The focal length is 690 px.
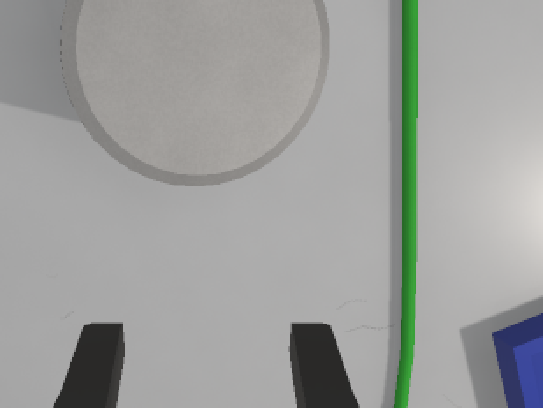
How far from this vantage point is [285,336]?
0.334m

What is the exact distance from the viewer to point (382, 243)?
337 mm

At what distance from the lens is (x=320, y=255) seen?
1.082 feet

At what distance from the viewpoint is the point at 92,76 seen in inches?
7.01

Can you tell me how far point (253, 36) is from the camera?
0.616ft

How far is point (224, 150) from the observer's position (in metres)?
0.192

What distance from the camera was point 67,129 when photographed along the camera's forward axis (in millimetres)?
285

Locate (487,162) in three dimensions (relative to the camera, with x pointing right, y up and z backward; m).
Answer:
(0.101, 0.019, -0.342)

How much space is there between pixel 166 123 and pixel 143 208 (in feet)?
0.396

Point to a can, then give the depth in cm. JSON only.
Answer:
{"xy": [194, 48], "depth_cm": 18.4}

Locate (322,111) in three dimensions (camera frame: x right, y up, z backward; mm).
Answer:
(22, 41, -314)

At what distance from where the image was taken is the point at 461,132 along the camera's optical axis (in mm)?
335
